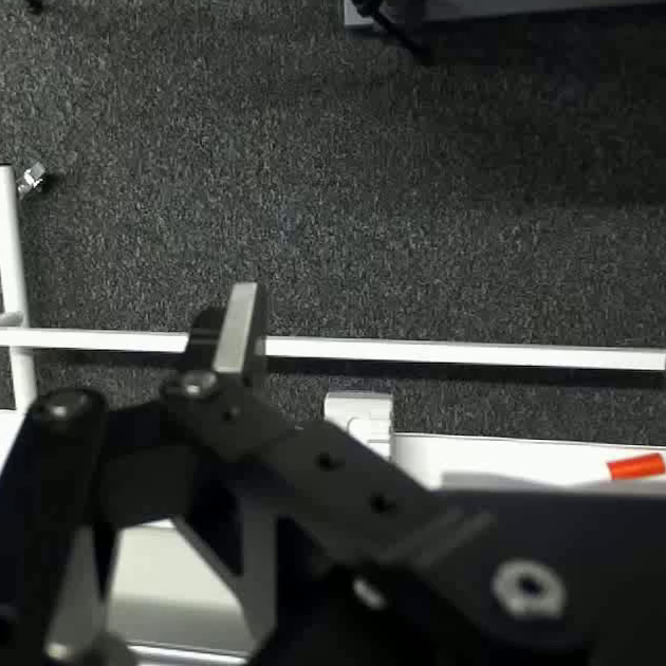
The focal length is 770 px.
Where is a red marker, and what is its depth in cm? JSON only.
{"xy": [635, 467], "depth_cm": 59.6}
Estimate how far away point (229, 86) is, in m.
1.23
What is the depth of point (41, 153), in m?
1.31
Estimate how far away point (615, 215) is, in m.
1.19
